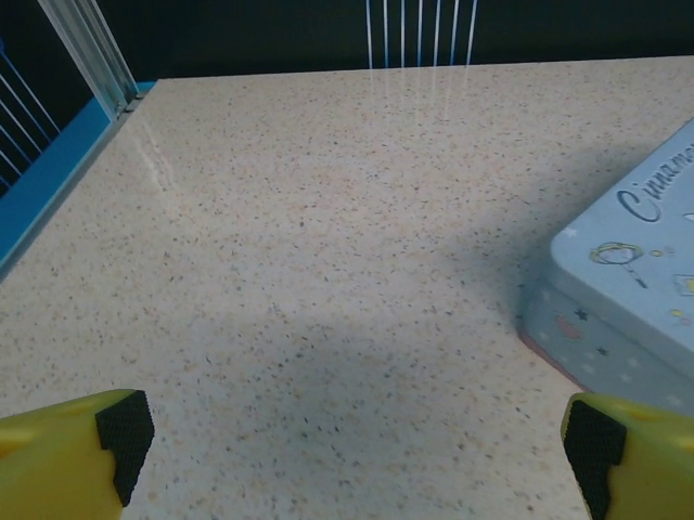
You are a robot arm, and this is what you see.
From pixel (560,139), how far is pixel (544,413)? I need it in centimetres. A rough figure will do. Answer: 25 cm
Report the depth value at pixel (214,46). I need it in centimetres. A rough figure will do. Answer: 50 cm
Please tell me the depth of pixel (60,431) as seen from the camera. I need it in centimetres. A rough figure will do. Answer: 7 cm
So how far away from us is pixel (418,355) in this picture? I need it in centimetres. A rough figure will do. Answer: 24 cm
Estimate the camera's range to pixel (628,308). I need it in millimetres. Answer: 168 mm
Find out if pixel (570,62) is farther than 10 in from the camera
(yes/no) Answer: yes
